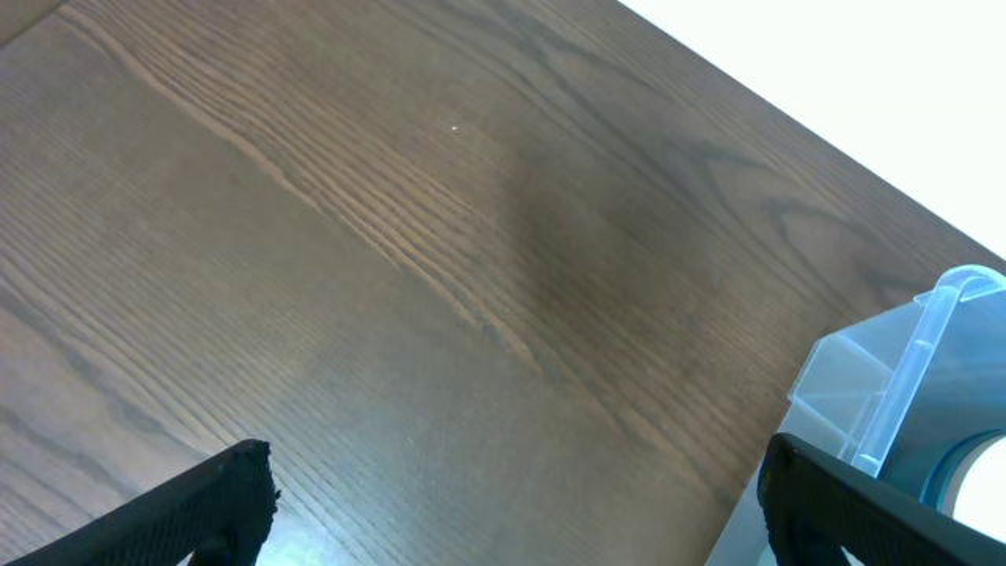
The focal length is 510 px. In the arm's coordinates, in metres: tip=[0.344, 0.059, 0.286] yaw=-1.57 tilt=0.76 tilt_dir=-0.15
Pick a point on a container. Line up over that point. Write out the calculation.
Container: pixel (899, 390)
Where the gripper would land: (443, 444)
Offset right in the picture ≈ 0.248 m
Offset up in the picture ≈ 0.032 m
Picture right, in the arm's axes = (cos(yaw), sin(yaw)) = (cos(-1.57), sin(-1.57)) = (0.001, -1.000)
Picture up, in the arm's axes = (-sin(yaw), cos(yaw)) = (1.000, 0.001)
Move = offset right × picture right + offset up × picture up = 0.248 × (0.001, -1.000) + 0.032 × (1.000, 0.001) = (0.032, -0.248) m
New position = tip + move = (0.344, 0.059) + (0.032, -0.248) = (0.376, -0.189) m
Distance to move = √(0.032² + (-0.248)²) = 0.250 m
Lined up to begin with (within 0.02 m)? 0.250 ≥ 0.02, so no
